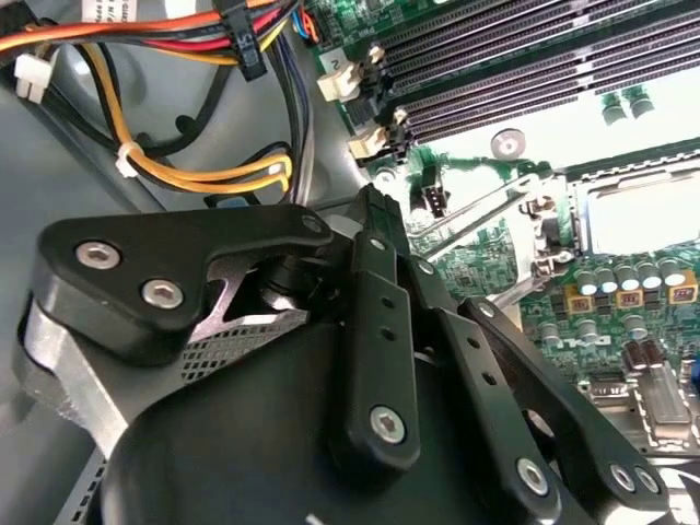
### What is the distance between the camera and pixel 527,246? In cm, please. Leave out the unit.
16.4

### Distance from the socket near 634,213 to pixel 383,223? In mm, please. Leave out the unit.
85

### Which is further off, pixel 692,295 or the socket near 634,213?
pixel 692,295

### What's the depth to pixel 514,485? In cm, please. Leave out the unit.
6.4

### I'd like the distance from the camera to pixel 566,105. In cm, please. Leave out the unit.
13.1

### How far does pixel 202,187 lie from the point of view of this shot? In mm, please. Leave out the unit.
112

